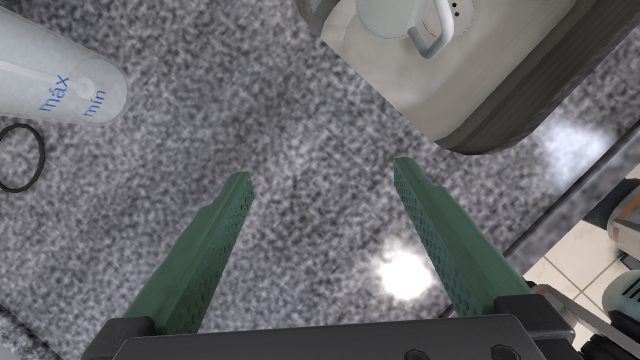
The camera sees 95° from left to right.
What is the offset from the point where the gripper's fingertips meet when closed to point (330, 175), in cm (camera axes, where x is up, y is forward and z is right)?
(0.3, 9.7, 0.8)

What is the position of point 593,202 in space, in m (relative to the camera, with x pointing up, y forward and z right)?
(-0.019, 0.251, 0.234)

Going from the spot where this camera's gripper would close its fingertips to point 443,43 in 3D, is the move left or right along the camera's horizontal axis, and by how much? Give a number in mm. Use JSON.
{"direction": "right", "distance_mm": 129}

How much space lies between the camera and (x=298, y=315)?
0.903 feet

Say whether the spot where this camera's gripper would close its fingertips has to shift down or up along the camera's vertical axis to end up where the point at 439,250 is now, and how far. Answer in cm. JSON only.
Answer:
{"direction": "down", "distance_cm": 2.5}

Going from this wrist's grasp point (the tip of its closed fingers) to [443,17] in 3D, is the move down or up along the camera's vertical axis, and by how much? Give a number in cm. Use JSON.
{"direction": "up", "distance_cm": 15.9}

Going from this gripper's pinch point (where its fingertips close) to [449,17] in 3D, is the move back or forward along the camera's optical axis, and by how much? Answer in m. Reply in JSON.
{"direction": "forward", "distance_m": 0.119}

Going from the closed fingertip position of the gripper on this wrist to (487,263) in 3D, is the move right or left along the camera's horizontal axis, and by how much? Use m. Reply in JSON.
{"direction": "right", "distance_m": 0.047}

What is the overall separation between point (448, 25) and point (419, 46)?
7.7 centimetres

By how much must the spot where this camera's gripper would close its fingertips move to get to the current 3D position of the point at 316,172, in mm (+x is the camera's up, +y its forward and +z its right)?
(6, 97, -4)

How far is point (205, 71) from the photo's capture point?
10.35 inches

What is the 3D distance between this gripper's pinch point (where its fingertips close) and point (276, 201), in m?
0.110

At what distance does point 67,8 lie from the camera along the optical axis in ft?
0.865

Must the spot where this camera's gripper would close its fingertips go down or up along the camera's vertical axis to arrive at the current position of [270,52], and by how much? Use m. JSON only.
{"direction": "up", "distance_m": 0.112}

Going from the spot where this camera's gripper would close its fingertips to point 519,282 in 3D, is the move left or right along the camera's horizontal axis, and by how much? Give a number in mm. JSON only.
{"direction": "right", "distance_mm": 51}

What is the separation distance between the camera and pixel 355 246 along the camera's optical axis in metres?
0.269

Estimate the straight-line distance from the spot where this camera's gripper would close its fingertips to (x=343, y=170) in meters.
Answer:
0.098

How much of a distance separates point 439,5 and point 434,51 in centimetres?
5.4

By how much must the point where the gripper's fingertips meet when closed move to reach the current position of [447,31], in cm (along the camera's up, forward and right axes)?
(14.8, 12.6, 12.7)
